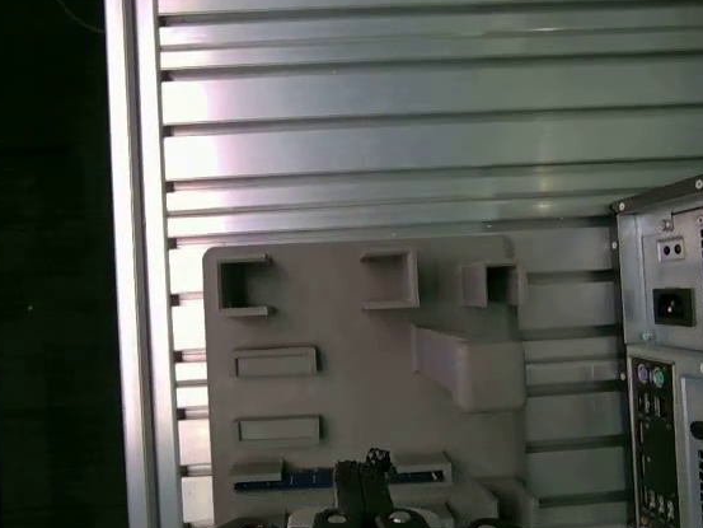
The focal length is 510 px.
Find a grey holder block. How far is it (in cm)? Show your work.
Location: (479, 373)
Edge pixels: (462, 407), (472, 341)
Apparent size = sqrt((472 - 462)**2 + (407 - 341)**2) = 67 px
Real size ~ 2.8 cm
Depth = focal length * real size / apparent size = 510 * 2.8 / 67 = 21.3 cm
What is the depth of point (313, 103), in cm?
35.8
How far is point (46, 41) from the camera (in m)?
1.19
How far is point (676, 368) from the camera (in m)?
0.30
